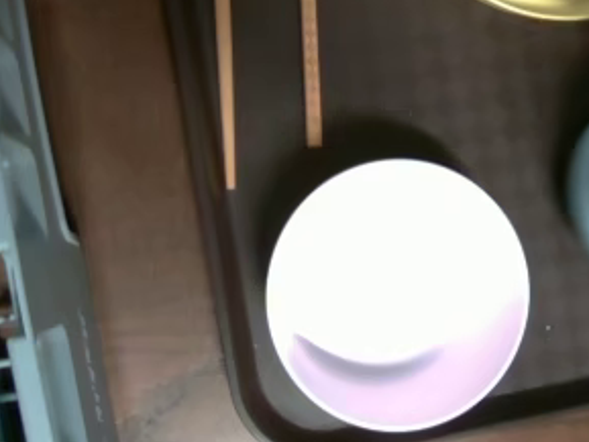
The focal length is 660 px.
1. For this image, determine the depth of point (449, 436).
33.8 centimetres
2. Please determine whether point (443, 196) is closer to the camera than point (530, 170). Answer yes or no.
yes
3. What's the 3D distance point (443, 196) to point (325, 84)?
8.5 centimetres
